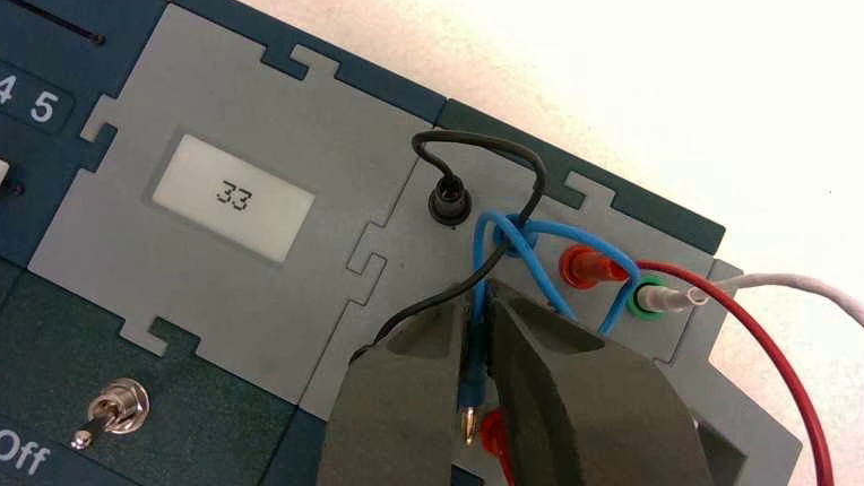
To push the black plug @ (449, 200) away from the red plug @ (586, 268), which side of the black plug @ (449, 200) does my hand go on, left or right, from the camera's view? right
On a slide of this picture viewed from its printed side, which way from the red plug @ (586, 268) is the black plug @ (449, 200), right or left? left
